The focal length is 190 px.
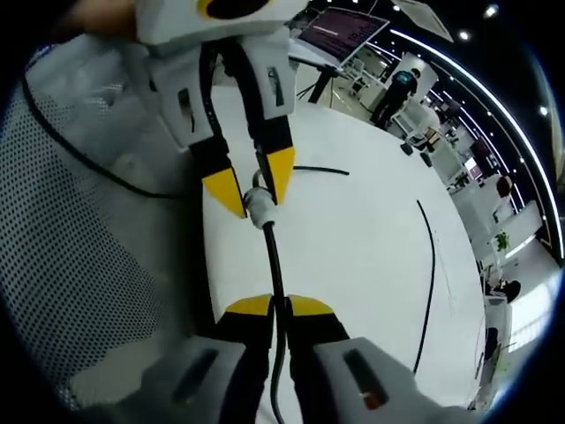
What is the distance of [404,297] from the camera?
0.880ft

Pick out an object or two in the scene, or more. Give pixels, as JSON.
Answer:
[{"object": "black cable", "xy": [271, 251]}]

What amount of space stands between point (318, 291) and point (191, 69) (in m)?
0.250

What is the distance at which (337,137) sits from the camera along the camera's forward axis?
1.458 feet

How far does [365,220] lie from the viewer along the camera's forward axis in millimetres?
322

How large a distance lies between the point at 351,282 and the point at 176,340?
0.239 meters

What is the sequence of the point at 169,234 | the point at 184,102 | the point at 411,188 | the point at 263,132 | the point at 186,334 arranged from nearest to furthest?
the point at 184,102
the point at 263,132
the point at 186,334
the point at 169,234
the point at 411,188

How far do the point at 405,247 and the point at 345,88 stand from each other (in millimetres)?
5123

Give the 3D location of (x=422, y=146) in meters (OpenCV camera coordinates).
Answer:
(2.170, -1.057, 2.160)

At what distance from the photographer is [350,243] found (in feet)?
0.921

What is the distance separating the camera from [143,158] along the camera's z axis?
0.717ft

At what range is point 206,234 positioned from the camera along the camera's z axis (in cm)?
20.6

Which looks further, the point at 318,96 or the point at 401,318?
the point at 318,96

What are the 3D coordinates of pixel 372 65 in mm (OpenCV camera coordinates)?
(2614, -4300, 3642)

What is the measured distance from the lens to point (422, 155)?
0.782m

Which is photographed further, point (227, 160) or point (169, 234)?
point (169, 234)

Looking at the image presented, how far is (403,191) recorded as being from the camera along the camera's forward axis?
45.1cm

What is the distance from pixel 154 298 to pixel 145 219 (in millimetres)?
95
